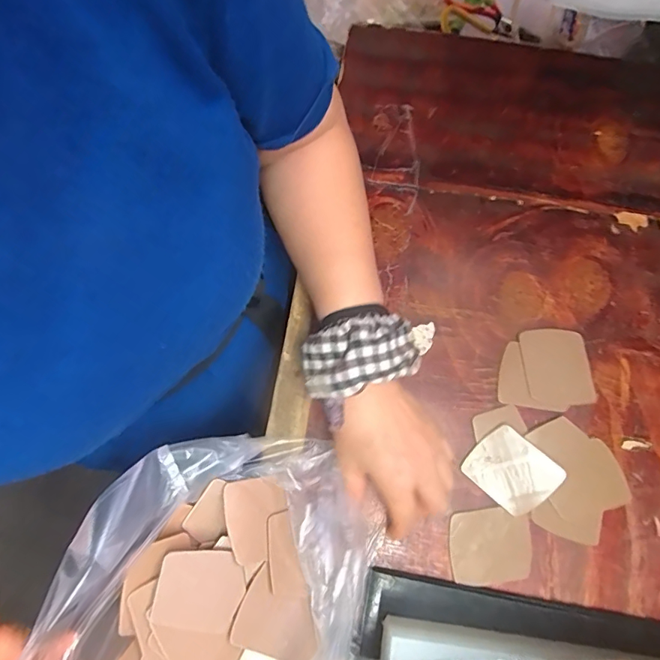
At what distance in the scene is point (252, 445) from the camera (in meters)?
0.346

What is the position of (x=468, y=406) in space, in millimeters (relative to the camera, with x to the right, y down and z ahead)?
(125, 69, 399)

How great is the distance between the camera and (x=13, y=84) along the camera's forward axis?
0.496 feet

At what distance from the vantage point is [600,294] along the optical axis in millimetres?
425

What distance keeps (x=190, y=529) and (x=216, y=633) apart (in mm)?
69

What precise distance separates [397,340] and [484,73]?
0.349m

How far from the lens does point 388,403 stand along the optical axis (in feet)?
1.081

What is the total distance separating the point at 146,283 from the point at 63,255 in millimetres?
36

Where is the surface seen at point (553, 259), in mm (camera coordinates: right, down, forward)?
(217, -68, 432)

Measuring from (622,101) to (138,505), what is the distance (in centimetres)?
59.2

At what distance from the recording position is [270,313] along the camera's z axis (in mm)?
392

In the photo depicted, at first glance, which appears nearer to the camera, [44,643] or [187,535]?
[44,643]

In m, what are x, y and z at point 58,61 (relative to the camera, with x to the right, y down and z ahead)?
(-0.094, -0.093, 0.154)

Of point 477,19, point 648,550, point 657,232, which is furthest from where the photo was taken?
point 477,19

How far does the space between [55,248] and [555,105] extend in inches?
19.83

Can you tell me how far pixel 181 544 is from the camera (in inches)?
12.22

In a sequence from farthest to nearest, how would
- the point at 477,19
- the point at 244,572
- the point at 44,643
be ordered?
1. the point at 477,19
2. the point at 244,572
3. the point at 44,643

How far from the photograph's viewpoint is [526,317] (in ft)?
1.373

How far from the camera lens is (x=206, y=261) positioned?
21.8 cm

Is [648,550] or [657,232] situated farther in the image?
[657,232]

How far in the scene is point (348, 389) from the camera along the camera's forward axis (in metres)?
0.311

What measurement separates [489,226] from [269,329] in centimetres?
24.0

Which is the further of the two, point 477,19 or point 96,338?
point 477,19
